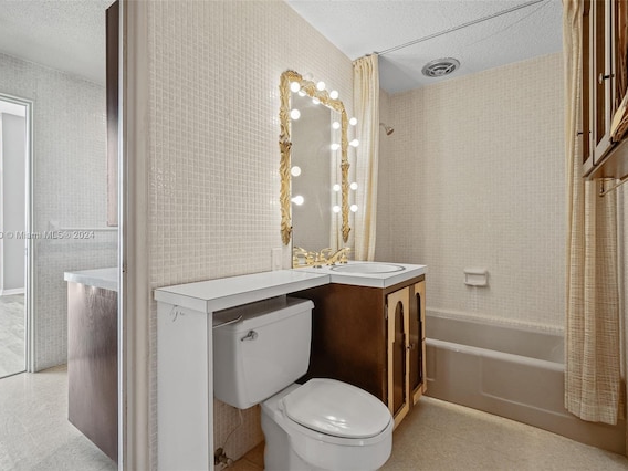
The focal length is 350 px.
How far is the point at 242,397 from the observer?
1.37m

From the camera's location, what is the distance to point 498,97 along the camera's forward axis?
2.80 meters

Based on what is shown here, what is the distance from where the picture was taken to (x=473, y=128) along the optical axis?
2901 mm

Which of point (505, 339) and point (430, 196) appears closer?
point (505, 339)

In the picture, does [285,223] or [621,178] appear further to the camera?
[285,223]

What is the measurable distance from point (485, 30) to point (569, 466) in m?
2.50

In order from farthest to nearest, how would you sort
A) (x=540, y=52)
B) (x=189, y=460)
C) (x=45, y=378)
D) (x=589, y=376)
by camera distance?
1. (x=540, y=52)
2. (x=589, y=376)
3. (x=45, y=378)
4. (x=189, y=460)

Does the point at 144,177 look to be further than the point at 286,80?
No

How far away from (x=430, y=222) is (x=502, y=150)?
2.54 ft

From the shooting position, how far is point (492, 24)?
2278mm

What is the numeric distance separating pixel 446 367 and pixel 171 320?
173 centimetres

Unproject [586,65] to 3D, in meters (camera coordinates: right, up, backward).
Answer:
(1.32, 0.82, -1.74)

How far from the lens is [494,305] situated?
282 cm

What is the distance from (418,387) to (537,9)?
2357 mm

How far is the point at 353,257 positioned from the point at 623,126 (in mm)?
1930

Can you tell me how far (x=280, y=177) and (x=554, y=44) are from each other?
7.02 feet

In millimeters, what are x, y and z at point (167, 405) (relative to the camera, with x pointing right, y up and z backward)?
(-551, -638, -1322)

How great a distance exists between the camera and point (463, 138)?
2.95 metres

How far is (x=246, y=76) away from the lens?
1784mm

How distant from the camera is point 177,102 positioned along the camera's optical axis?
4.80 ft

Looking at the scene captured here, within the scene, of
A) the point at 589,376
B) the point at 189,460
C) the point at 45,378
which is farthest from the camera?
the point at 589,376

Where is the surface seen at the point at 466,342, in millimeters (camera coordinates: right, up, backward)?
(1175, -826, -2775)

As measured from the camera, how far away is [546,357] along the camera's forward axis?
2456 mm
